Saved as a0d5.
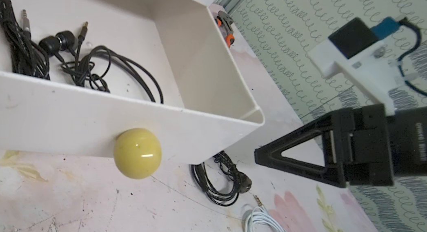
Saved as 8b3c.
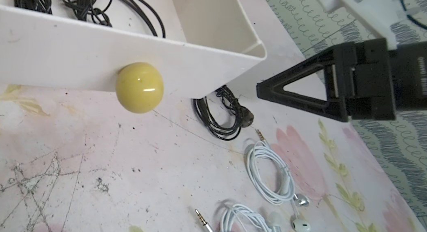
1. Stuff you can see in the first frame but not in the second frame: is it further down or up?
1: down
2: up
2
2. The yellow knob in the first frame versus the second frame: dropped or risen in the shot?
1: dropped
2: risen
1
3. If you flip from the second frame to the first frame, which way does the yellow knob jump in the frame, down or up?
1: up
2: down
2
